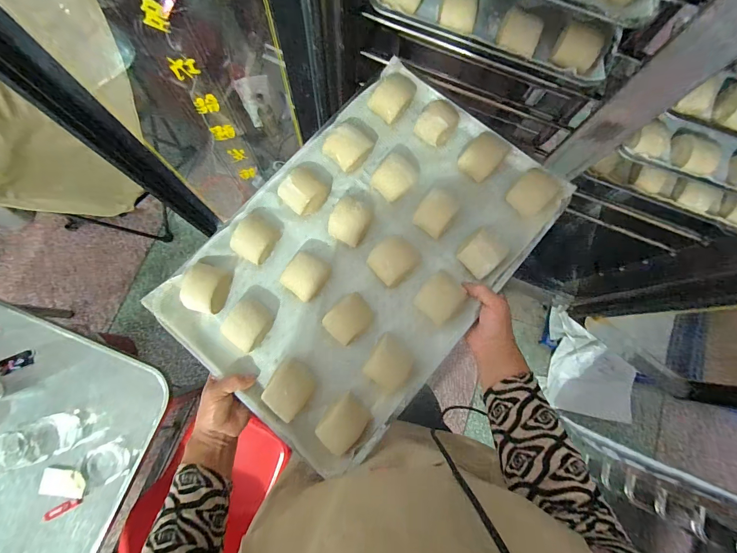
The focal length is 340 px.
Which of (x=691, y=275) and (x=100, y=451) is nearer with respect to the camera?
(x=100, y=451)

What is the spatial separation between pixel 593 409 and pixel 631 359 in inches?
11.25

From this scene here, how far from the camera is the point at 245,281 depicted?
541 millimetres

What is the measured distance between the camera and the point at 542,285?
1.431 meters

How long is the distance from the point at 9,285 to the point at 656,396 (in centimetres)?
269.3

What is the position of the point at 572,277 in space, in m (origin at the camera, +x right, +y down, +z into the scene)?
(0.777, 0.002, 1.330)

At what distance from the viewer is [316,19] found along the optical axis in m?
0.514

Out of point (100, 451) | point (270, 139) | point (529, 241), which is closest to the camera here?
point (529, 241)

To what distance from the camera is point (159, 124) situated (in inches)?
52.35

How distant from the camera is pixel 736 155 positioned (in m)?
0.610

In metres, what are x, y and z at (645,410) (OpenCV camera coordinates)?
(1.134, 0.547, 1.445)

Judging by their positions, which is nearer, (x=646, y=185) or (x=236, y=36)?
(x=646, y=185)

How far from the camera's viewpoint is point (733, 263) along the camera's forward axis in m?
0.841

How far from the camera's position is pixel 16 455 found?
77.2cm

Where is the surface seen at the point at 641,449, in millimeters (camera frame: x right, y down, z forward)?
(1080, 684, 1402)

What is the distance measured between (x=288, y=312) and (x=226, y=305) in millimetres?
98

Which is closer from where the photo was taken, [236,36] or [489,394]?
[489,394]

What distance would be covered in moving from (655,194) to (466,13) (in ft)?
1.685

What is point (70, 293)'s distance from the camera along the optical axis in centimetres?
137.9

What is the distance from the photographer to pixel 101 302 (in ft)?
4.558

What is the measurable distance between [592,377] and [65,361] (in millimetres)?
1773

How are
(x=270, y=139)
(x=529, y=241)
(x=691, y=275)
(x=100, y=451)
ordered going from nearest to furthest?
(x=529, y=241) → (x=100, y=451) → (x=691, y=275) → (x=270, y=139)

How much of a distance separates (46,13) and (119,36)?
190mm
